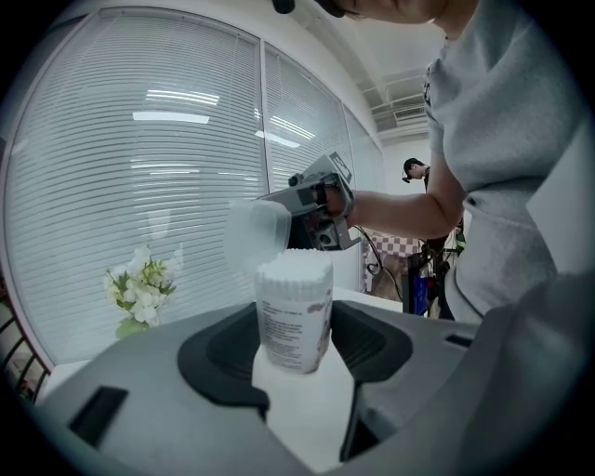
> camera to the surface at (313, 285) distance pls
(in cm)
6.5 cm
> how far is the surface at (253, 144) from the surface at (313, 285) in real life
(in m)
0.714 m
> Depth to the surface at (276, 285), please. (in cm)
6.5 cm
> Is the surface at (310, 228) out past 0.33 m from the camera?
No
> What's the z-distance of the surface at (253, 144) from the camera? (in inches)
22.5 in
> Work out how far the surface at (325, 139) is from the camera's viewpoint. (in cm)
101.9 cm
